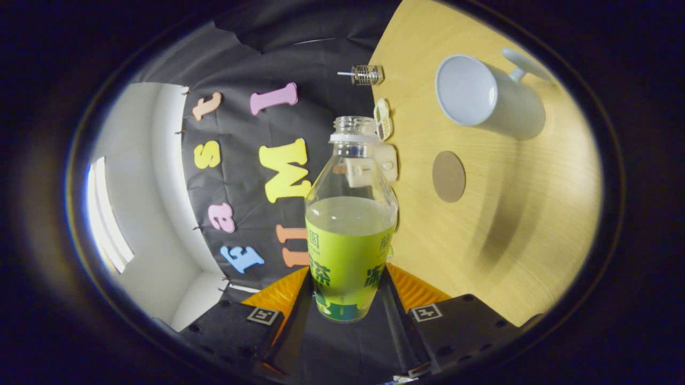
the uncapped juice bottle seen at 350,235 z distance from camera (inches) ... 3.4
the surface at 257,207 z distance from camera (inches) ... 35.0
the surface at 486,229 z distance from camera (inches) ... 7.2
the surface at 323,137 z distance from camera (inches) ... 31.0
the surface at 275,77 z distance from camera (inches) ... 26.4
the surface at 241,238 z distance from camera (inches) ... 37.4
